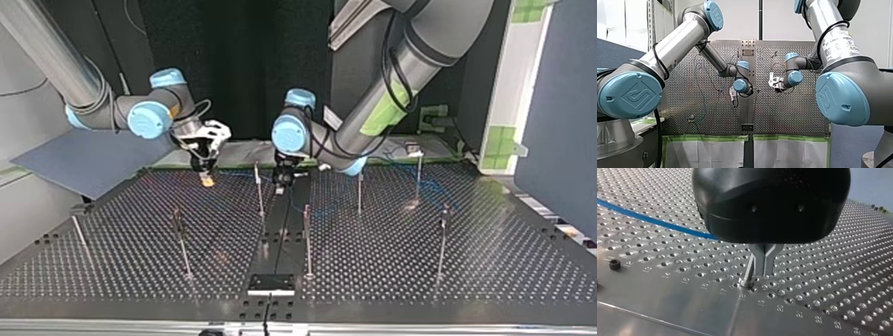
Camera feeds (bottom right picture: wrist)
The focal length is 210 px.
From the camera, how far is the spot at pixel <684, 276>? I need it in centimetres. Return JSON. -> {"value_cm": 22.3}
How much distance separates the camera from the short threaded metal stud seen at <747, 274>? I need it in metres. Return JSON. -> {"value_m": 0.227}
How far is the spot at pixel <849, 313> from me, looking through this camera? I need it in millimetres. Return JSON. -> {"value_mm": 237}
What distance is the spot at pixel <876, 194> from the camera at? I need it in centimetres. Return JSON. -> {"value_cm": 90.7}
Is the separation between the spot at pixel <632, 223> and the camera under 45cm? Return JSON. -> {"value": true}
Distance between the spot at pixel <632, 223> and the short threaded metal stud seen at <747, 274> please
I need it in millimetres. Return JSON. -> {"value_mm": 176}
